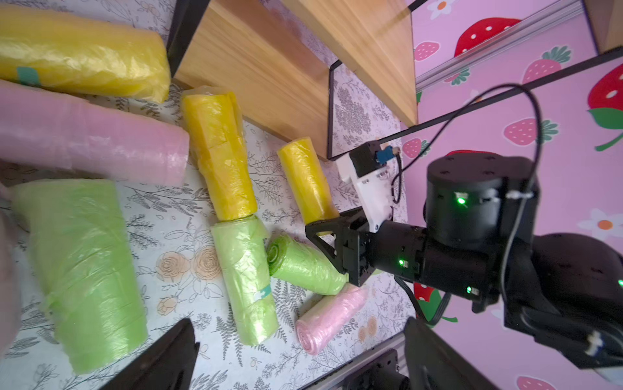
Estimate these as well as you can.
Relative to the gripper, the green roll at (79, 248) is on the left.
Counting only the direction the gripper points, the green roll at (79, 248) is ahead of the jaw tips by 6.8 cm.
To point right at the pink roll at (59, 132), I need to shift 18.2 cm to the left and 5.9 cm up.
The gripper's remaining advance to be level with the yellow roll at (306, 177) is 21.4 cm.
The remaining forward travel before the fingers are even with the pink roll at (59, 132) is 10.5 cm.
